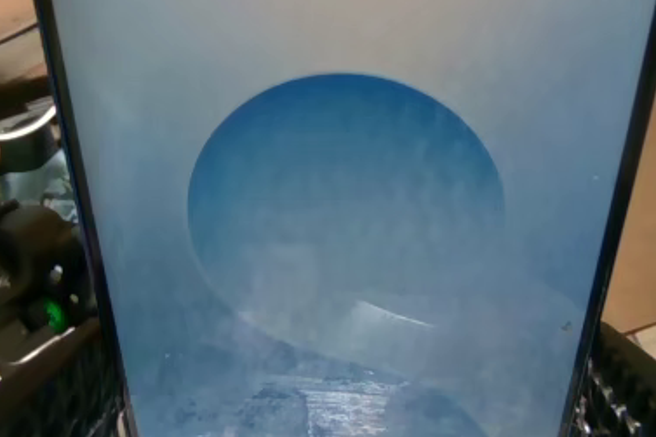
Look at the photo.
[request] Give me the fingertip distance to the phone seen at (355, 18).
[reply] 0.057 metres
